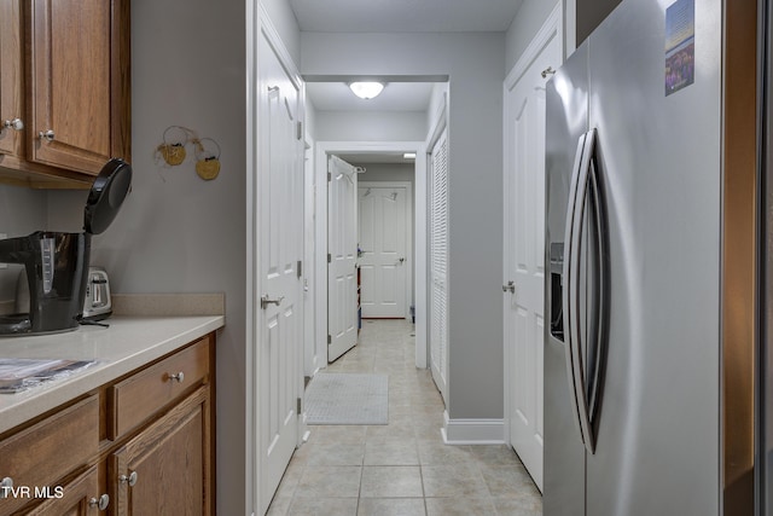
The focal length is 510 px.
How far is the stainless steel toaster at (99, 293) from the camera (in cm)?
163.9
